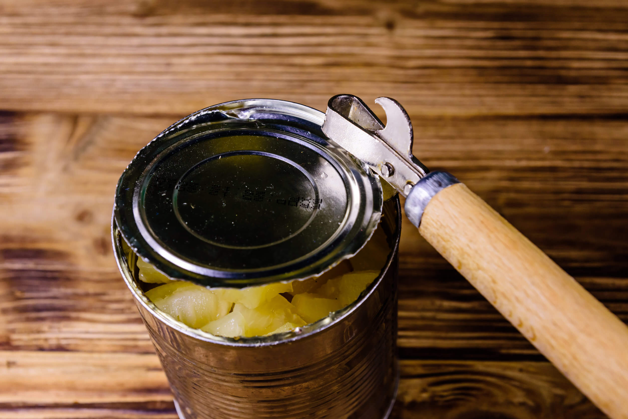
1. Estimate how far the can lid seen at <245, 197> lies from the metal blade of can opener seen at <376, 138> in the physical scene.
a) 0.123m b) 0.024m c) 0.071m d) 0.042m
d)
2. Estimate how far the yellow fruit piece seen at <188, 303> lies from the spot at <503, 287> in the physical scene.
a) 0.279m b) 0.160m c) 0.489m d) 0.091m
d)
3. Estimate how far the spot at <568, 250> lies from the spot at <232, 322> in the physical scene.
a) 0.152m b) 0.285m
a)
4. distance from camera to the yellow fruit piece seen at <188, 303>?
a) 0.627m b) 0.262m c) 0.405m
b)
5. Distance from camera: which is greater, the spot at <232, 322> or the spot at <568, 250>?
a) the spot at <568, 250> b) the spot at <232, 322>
a)
